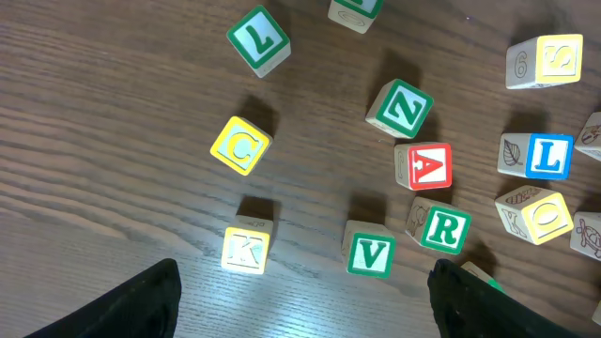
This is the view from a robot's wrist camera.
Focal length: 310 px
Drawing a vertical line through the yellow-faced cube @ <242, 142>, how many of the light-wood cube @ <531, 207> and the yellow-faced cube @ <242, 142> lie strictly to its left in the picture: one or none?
none
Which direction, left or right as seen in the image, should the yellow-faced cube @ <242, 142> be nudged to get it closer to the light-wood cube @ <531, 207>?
right
